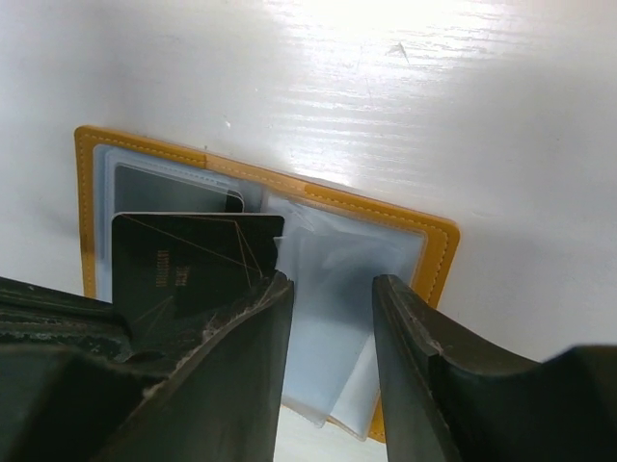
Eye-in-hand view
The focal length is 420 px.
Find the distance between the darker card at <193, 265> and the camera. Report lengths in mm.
151 mm
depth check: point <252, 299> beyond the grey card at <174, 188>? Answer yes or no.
No
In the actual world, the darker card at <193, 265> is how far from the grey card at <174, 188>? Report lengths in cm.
4.1 cm
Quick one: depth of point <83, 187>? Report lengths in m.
0.196 m
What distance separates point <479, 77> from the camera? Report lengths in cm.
12.9 cm
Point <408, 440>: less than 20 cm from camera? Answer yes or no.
Yes
